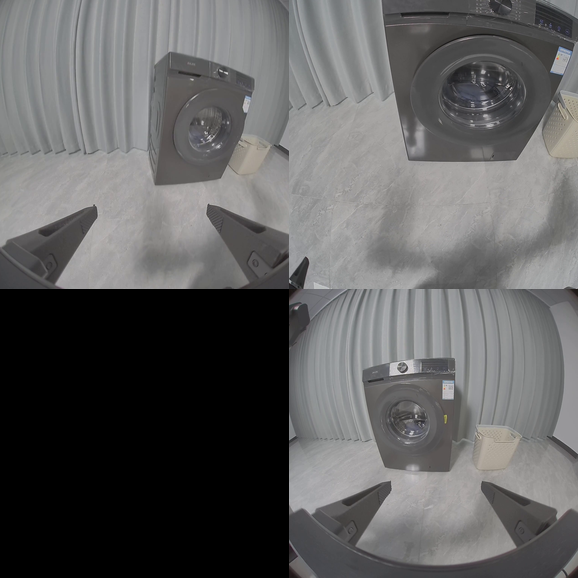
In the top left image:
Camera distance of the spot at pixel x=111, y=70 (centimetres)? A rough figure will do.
It's roughly 91cm from the lens.

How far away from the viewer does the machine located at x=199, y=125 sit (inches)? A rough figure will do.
31in or so.

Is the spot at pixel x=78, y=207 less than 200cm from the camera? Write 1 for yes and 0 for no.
1

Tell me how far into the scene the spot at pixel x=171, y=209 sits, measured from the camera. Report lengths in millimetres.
The spot at pixel x=171, y=209 sits about 666mm away.

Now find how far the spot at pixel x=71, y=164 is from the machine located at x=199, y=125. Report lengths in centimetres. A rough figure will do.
About 116cm.

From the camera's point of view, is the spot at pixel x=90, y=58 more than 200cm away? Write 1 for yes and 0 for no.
0

